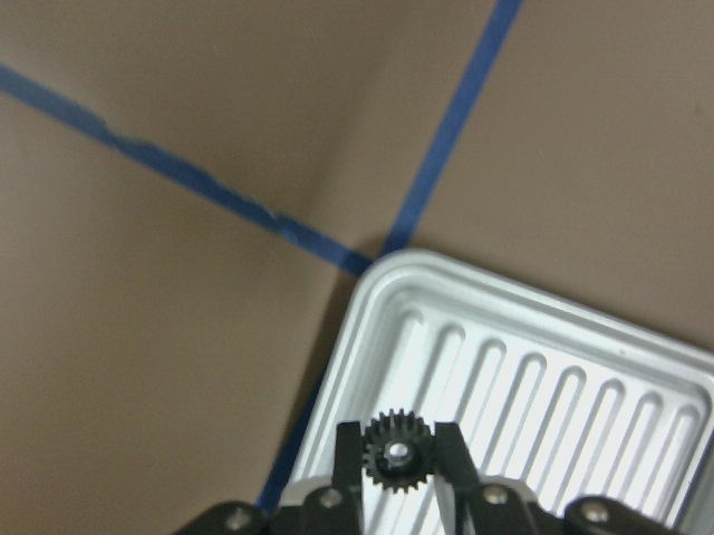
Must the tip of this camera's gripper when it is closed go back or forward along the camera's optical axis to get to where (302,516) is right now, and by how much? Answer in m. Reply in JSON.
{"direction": "back", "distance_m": 0.055}

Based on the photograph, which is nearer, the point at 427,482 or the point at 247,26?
the point at 427,482

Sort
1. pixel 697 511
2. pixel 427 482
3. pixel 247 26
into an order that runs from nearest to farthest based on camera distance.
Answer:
pixel 427 482 < pixel 247 26 < pixel 697 511

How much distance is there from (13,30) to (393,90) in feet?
0.519

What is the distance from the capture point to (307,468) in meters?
0.233

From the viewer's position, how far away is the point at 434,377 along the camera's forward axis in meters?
0.234

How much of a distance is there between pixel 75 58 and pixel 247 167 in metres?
0.083

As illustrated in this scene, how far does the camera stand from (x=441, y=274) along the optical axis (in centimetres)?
22.7

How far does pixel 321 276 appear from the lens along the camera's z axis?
0.228m

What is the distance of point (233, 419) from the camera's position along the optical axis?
0.765 feet

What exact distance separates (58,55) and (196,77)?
0.187 ft

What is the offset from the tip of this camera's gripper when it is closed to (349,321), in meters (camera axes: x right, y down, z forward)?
(-0.016, -0.035, 0.059)

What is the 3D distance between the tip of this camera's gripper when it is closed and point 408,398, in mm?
75

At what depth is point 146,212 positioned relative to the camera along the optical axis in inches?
8.73

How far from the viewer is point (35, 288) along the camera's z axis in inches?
8.77

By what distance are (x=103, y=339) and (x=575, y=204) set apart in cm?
21.7

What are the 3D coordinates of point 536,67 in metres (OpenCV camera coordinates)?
(0.076, -0.087, 0.224)

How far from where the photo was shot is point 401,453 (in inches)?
5.54

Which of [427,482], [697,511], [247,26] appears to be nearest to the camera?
[427,482]

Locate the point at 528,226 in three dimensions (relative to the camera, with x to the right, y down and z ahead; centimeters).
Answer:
(7.5, -1.8, 23.2)

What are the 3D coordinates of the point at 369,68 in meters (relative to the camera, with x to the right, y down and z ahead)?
(0.004, -0.085, 0.221)

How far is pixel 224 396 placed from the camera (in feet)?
0.760

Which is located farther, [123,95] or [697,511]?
[697,511]

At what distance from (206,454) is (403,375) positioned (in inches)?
3.76

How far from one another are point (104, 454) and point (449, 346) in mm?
162

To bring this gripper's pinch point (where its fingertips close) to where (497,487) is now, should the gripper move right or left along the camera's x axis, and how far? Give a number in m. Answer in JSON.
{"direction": "right", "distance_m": 0.018}

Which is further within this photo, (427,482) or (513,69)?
(513,69)
